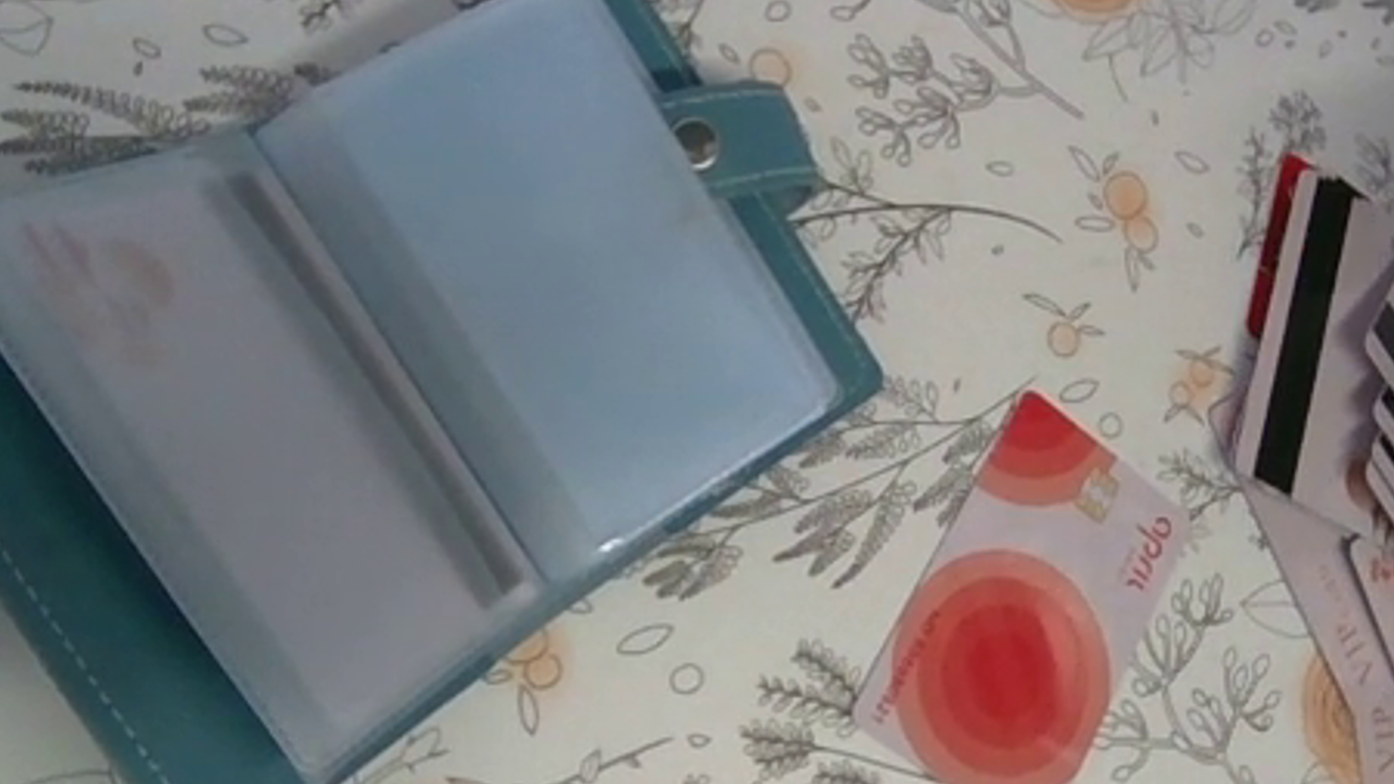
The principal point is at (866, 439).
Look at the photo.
**Question:** Compute the position of the red-circled card relative to the camera in metres. Axis convention: x right, y down, z forward.
**Answer:** (0.038, 0.035, 0.296)

